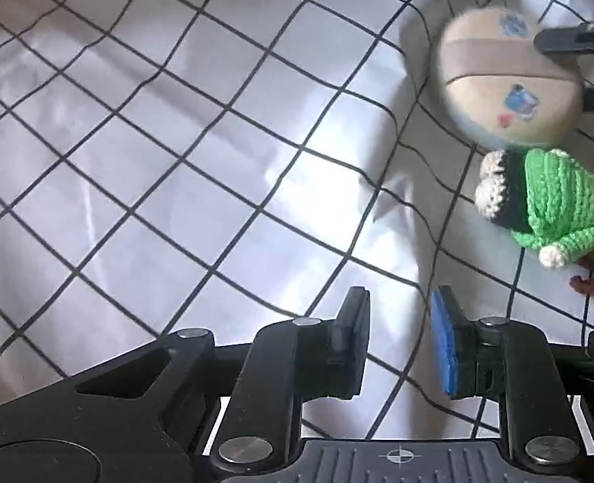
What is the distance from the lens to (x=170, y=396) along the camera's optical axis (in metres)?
0.08

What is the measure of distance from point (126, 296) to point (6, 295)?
0.180 ft

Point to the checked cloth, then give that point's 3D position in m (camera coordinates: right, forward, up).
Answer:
(154, 62), at (-0.083, 0.270, 0.096)

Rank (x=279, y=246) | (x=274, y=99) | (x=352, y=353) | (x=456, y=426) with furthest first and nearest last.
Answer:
1. (x=274, y=99)
2. (x=279, y=246)
3. (x=456, y=426)
4. (x=352, y=353)

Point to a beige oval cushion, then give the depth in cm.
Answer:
[508, 83], 26.0 cm

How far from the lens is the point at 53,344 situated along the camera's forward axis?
0.19 meters

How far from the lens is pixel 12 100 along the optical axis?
0.24m

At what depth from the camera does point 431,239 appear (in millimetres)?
250

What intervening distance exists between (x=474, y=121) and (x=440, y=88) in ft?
0.10

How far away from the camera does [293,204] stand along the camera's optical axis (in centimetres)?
24.5

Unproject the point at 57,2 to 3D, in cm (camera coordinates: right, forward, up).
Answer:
(-16.1, 28.1, 14.3)

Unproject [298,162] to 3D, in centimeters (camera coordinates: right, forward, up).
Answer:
(0.1, 25.2, 3.8)

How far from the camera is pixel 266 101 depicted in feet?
0.86

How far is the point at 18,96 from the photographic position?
9.72 inches

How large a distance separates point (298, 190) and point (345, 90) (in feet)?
0.20

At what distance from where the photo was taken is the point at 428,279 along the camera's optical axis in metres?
0.24

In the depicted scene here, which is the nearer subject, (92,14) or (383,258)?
(383,258)

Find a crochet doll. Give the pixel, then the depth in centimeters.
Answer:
[571, 201], 23.8 centimeters

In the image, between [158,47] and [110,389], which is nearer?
[110,389]

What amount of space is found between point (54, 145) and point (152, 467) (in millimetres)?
217
